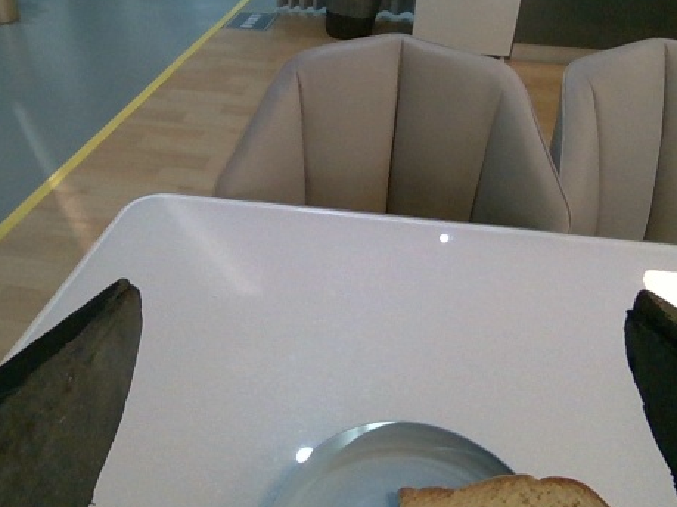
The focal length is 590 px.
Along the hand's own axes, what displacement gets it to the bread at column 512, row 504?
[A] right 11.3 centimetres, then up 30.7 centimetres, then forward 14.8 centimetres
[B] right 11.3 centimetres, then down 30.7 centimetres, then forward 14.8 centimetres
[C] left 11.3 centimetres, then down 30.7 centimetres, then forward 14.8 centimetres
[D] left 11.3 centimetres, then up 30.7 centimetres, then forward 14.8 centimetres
B
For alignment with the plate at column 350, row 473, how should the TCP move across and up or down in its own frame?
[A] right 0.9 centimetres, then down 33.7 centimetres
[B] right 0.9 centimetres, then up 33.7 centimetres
A
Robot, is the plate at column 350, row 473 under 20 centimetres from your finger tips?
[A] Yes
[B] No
B
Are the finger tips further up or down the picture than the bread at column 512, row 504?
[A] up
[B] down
A
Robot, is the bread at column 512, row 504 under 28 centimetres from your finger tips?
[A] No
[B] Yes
A
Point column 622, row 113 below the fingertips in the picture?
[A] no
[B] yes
A
